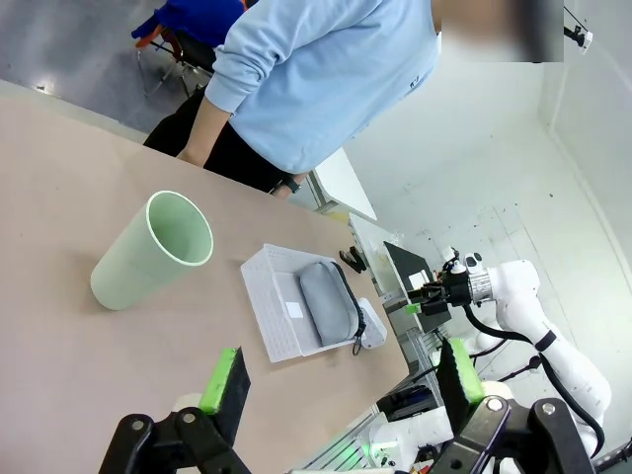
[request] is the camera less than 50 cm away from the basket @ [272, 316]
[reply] No
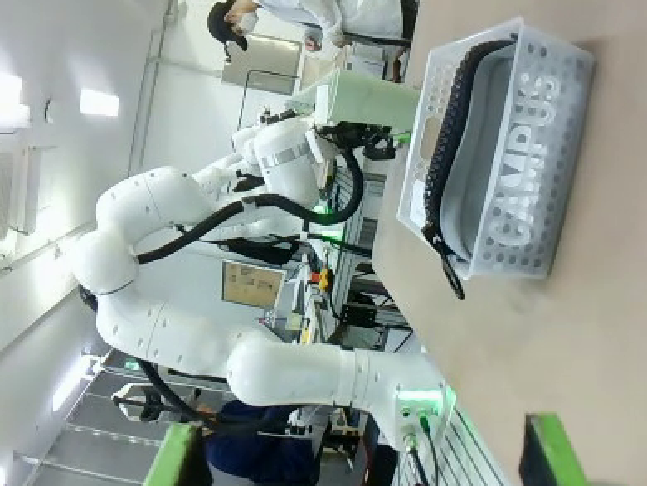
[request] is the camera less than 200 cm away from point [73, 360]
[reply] No
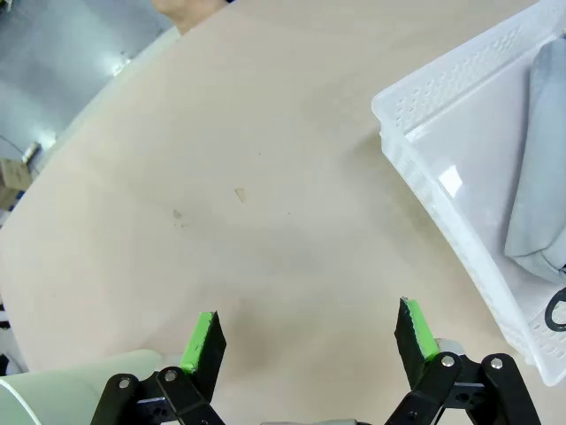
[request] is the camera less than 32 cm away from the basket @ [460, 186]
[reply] Yes
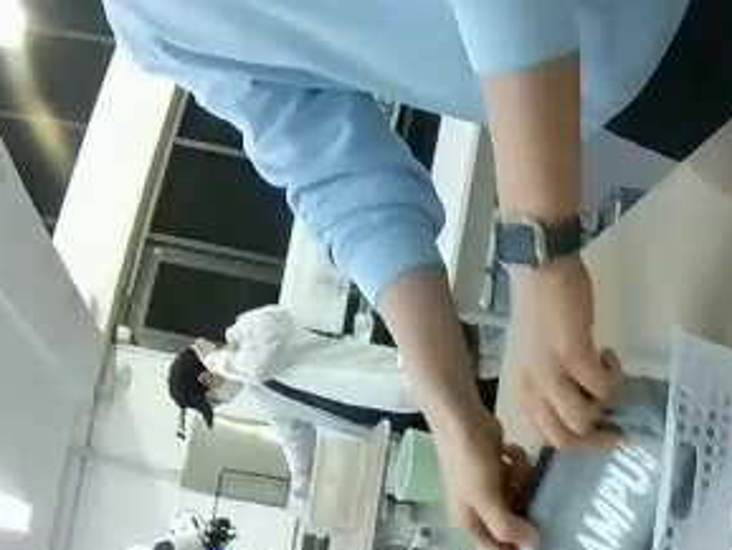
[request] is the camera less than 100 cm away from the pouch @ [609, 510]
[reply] Yes
